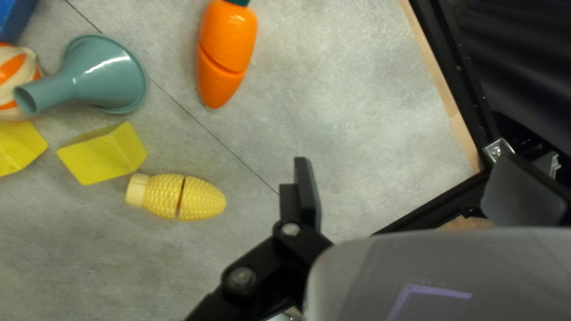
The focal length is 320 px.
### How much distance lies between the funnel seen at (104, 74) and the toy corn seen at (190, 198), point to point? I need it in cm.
approx. 11 cm

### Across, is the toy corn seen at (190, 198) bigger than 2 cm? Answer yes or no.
yes

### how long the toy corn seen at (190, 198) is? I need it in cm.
approx. 8 cm

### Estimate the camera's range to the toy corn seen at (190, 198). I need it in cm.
approx. 25 cm

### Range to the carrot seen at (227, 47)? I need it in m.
approx. 0.19 m

